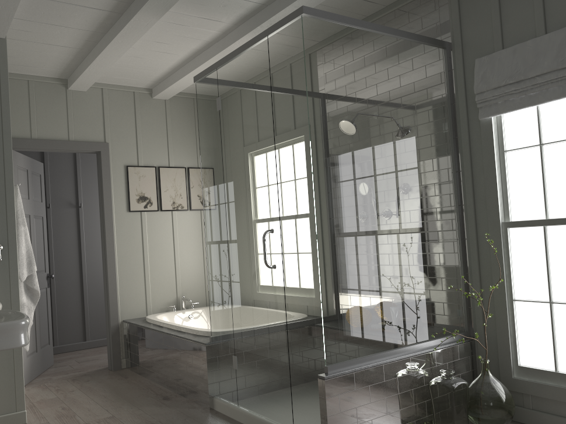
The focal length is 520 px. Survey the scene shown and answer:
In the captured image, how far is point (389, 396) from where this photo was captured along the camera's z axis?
2.83 metres

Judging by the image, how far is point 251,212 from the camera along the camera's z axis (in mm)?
3142

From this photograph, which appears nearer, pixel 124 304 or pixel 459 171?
pixel 459 171

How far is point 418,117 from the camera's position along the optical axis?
10.6 feet

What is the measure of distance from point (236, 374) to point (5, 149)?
7.23ft

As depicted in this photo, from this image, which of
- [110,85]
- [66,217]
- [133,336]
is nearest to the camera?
[133,336]

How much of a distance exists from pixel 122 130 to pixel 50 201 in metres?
1.48

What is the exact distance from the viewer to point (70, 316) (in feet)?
19.1

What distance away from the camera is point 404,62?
319cm

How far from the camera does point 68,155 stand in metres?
5.96

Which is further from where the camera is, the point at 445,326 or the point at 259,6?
the point at 259,6

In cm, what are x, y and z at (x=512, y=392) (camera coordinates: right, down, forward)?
(135, 107, 314)

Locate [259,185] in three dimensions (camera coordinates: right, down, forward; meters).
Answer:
(-0.14, -0.16, 3.07)

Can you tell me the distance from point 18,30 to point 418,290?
3.28 meters

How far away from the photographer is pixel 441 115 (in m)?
3.37

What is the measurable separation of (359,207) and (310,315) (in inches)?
25.4

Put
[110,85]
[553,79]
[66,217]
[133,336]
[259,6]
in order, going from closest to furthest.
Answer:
1. [553,79]
2. [259,6]
3. [133,336]
4. [110,85]
5. [66,217]

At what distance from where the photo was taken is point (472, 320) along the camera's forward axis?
10.9 ft

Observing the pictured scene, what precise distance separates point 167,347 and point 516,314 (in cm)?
253

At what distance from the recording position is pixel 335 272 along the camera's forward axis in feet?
8.94

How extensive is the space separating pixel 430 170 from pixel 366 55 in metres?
0.81

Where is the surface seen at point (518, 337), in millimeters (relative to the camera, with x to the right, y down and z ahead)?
(1376, 737, 3113)

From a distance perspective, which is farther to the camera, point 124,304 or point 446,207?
point 124,304
